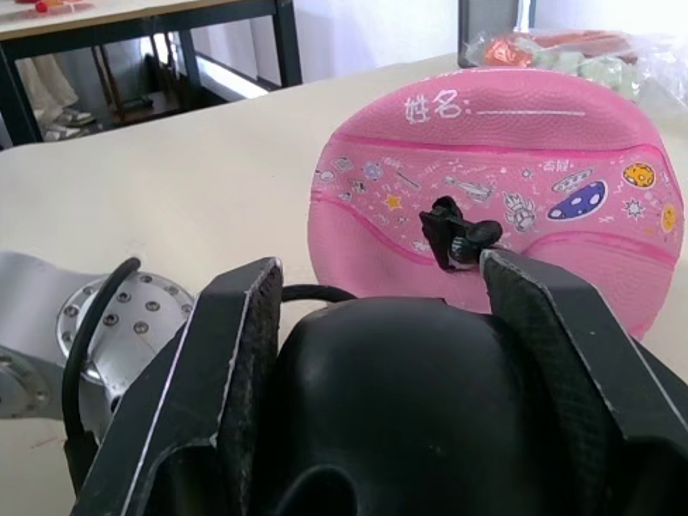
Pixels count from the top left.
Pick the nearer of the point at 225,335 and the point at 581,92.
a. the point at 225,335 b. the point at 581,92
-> a
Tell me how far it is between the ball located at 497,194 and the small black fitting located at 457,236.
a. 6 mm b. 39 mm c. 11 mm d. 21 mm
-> b
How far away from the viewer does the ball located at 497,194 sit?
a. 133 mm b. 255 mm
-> b
